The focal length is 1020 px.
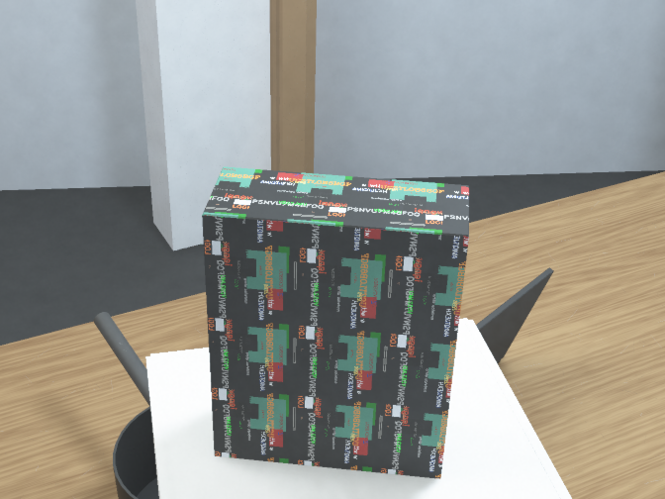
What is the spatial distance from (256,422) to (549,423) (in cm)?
77.3

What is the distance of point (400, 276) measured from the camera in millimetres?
614

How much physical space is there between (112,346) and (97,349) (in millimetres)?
209

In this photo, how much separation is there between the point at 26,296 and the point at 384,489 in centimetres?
227.0

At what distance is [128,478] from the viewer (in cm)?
120.4

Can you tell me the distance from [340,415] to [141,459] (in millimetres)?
613

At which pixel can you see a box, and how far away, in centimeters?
(333, 318), 63.6 centimeters

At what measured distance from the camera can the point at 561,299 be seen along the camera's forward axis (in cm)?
161.7

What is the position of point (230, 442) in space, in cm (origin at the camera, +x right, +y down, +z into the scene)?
(-7.1, 13.3, 70.4)

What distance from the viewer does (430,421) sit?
0.673m

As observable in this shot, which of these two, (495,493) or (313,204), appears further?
(495,493)

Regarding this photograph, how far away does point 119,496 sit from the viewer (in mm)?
1131

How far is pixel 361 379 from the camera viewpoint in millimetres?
661

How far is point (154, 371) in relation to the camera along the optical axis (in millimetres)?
788

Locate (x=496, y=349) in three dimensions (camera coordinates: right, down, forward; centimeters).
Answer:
(22.5, 13.8, 140.2)

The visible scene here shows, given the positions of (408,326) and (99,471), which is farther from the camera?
(99,471)

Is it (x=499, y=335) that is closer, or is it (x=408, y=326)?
(x=408, y=326)

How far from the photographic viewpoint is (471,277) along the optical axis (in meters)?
1.662
